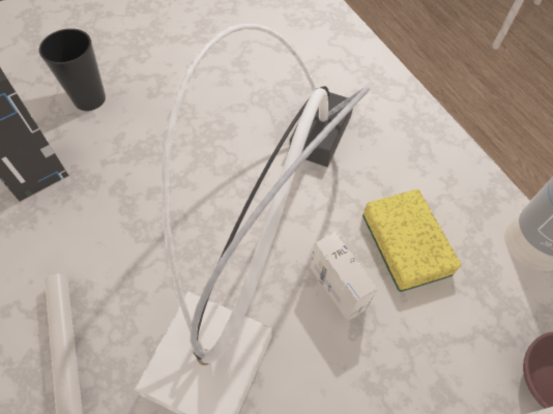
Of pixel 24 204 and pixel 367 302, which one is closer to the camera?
pixel 367 302

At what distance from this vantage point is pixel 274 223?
421mm

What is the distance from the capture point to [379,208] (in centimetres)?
58.9

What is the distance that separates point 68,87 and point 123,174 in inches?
5.75

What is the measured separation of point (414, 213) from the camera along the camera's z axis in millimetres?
586

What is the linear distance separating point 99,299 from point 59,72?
0.309 m

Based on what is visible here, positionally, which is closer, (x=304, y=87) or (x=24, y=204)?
(x=24, y=204)

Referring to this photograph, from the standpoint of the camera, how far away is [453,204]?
2.069 ft

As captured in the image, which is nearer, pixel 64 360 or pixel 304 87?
pixel 64 360

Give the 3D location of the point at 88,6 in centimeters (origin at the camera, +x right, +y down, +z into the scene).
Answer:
(-33.0, -35.2, 82.7)

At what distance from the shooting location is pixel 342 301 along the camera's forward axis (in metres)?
0.532

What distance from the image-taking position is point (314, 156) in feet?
2.126

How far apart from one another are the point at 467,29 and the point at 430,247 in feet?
6.012

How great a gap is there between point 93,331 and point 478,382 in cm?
43.0

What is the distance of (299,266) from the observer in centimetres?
58.2

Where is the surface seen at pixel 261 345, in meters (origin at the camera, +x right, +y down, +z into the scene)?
(-0.016, 0.144, 0.493)

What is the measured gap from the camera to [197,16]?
0.817 metres
